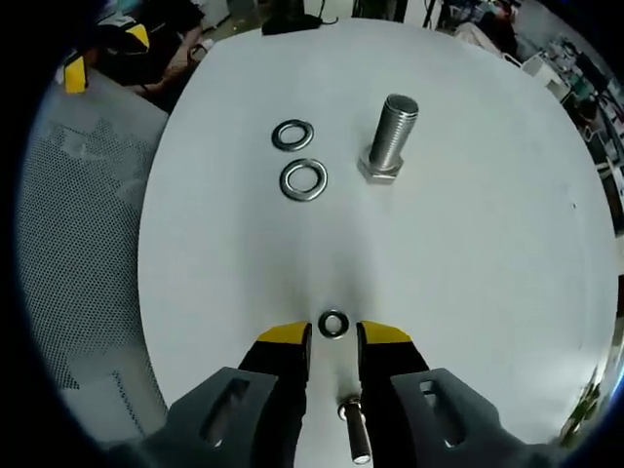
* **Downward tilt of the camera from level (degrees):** 75
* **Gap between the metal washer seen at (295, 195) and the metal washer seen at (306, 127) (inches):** 0.4
